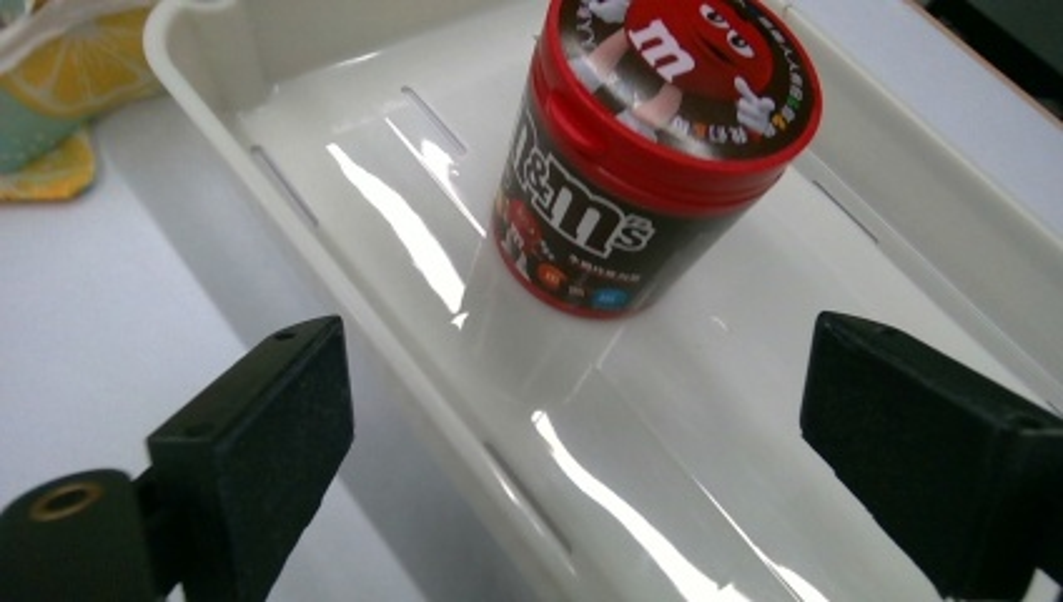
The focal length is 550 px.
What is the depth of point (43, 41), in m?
0.132
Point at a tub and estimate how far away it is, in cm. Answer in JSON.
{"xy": [653, 161], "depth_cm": 10.7}
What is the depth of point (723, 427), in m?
0.166
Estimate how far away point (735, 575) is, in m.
0.148
